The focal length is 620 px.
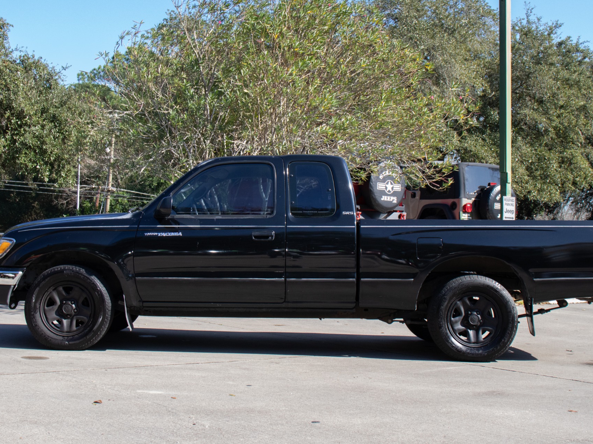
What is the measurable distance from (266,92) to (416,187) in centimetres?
697

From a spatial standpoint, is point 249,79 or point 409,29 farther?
point 409,29

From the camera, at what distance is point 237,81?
28.9 feet

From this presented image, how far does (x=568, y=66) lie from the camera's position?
2346 centimetres

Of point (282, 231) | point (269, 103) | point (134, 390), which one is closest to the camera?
point (134, 390)

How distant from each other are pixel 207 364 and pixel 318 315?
1200 mm

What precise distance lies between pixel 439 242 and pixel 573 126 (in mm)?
18317

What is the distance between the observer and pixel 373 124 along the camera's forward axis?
9.32m

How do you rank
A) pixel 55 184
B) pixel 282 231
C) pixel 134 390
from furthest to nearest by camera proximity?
pixel 55 184
pixel 282 231
pixel 134 390

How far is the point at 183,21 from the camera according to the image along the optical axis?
360 inches

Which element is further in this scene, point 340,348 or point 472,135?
point 472,135

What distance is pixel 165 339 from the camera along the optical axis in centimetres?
741

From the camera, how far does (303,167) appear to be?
6.42 metres

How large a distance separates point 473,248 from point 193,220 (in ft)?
9.20

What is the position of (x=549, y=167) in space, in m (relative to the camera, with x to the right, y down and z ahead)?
(8.72, -1.90, 21.32)

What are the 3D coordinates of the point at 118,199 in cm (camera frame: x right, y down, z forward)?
(-1105, -137, 3866)

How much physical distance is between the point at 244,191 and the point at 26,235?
2272 mm

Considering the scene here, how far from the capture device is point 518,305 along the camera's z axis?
11.9 m

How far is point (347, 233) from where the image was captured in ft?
20.1

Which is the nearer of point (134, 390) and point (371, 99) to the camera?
point (134, 390)

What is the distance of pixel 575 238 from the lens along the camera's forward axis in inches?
241

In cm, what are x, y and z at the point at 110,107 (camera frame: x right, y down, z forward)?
(-288, -178, 960)

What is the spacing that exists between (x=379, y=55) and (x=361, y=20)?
727 millimetres
